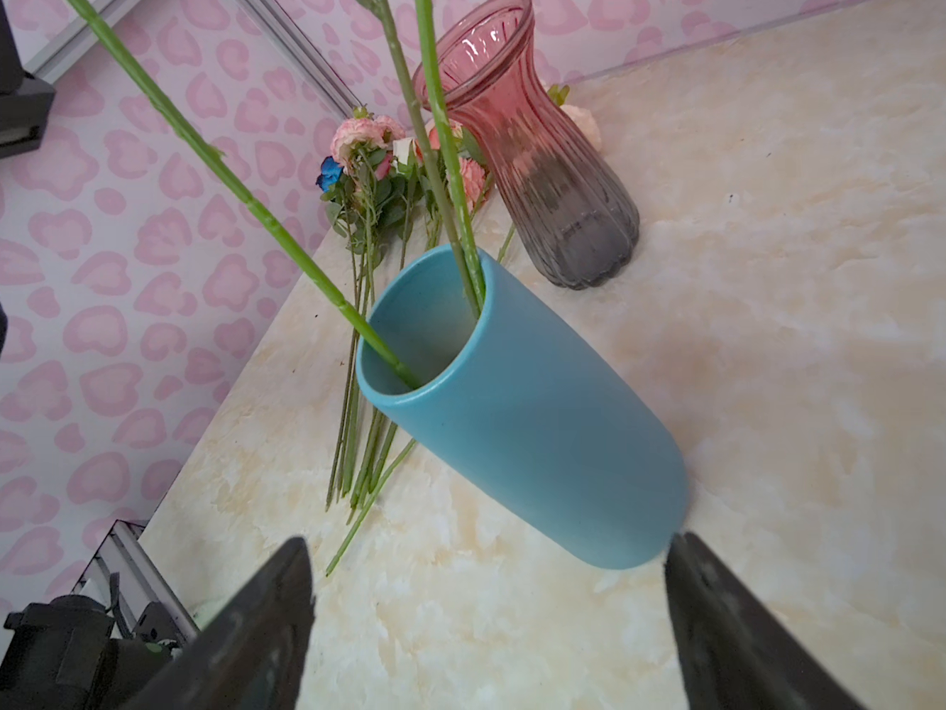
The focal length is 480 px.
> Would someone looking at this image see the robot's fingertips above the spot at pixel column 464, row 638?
Yes.
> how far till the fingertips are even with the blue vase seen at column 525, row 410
I'd say 8.4 centimeters.
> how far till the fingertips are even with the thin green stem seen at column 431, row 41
I'd say 9.2 centimeters.
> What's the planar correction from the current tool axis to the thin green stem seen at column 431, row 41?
Move 1.4 centimeters left and 8.6 centimeters up.
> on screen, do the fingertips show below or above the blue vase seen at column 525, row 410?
The fingertips appear below the blue vase seen at column 525, row 410 in the shot.
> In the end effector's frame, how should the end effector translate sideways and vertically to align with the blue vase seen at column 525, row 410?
You'd move 1.7 centimeters right and 3.5 centimeters down.
